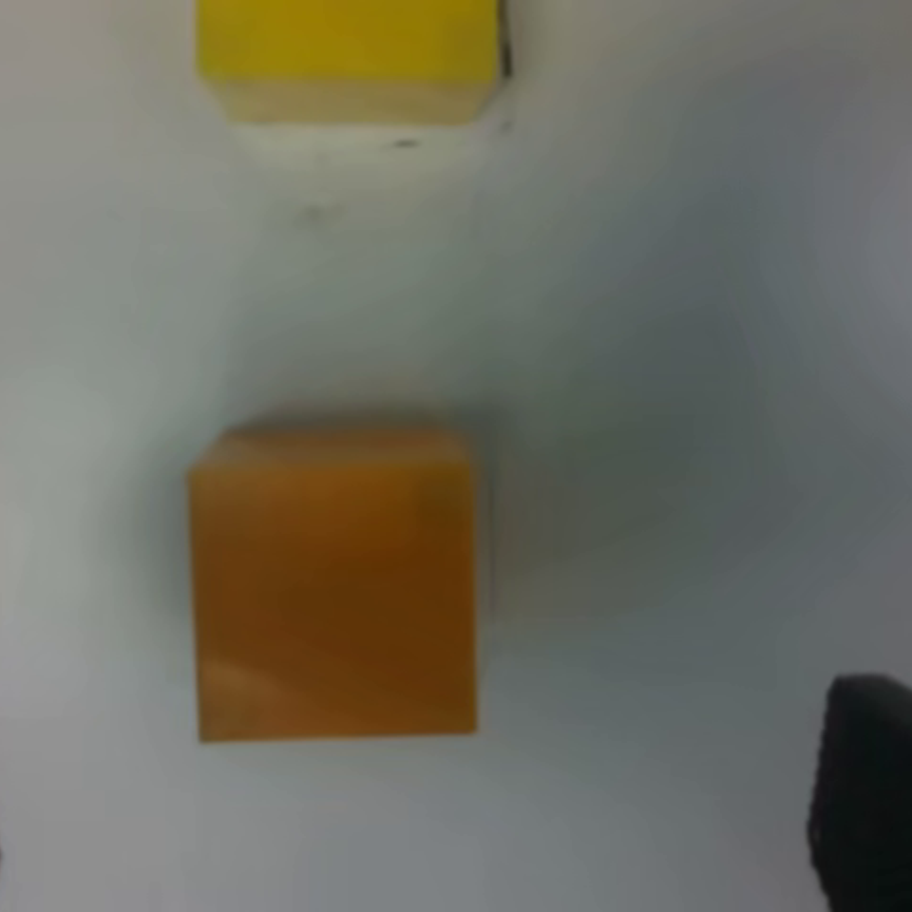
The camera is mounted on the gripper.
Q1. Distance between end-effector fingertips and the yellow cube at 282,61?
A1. 0.095 m

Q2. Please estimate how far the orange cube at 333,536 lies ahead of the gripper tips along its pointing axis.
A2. 0.049 m

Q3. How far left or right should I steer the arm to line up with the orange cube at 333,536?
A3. left by 0.004 m

